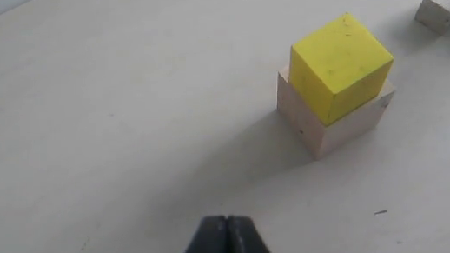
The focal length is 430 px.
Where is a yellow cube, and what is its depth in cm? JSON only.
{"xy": [340, 66], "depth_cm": 34.8}
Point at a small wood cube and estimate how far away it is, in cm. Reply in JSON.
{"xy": [320, 138], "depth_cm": 41.5}
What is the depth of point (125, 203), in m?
0.460
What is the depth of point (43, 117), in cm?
51.2
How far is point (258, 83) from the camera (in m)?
0.507
